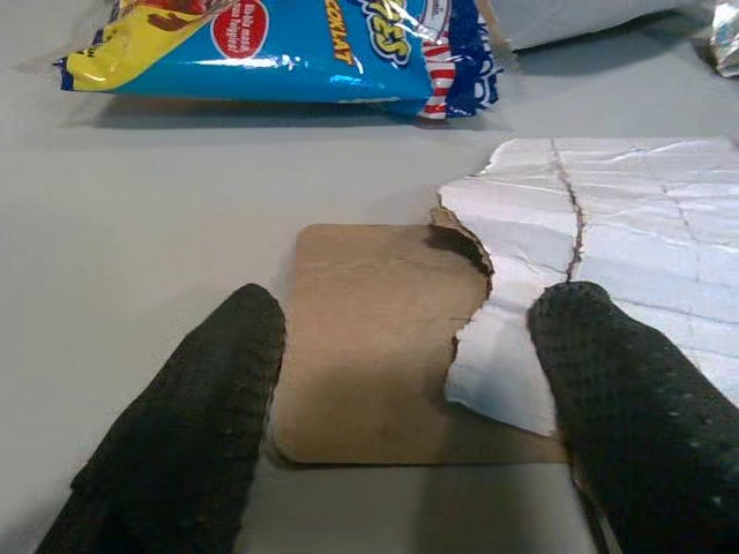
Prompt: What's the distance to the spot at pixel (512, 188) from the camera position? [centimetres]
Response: 12.7 centimetres

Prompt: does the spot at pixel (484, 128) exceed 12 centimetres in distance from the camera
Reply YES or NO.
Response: YES

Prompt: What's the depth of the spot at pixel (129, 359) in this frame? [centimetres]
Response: 9.9 centimetres

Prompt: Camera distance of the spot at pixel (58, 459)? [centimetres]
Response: 8.4 centimetres

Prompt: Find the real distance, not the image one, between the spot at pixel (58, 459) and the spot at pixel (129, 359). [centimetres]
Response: 2.2 centimetres

